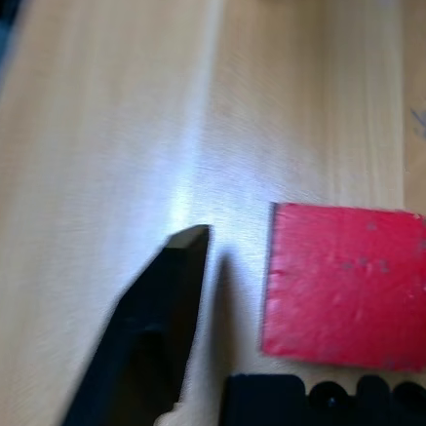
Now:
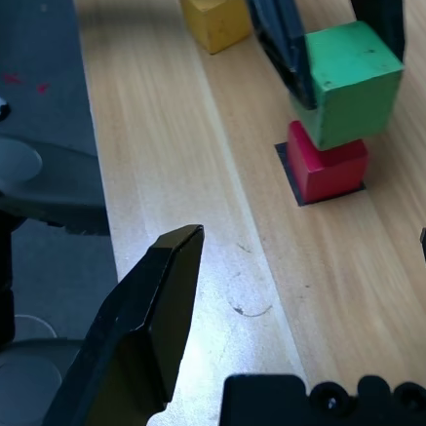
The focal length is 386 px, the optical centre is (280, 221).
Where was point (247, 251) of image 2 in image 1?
hidden
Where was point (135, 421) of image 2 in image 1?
on the gripper
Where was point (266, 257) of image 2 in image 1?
hidden
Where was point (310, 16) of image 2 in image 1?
out of view
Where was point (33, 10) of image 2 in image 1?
out of view
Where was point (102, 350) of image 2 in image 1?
on the gripper
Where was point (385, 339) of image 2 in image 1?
out of view
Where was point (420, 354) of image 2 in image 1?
out of view
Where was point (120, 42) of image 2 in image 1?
out of view
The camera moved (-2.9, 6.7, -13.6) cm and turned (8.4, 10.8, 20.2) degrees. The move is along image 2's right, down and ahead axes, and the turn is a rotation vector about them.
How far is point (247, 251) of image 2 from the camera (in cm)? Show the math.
In image 1: hidden, so can't triangulate
Depth by eye ≈ 24.4 cm
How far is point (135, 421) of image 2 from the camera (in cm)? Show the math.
In image 1: it moves with the camera, so can't triangulate
Depth by eye ≈ 8.1 cm
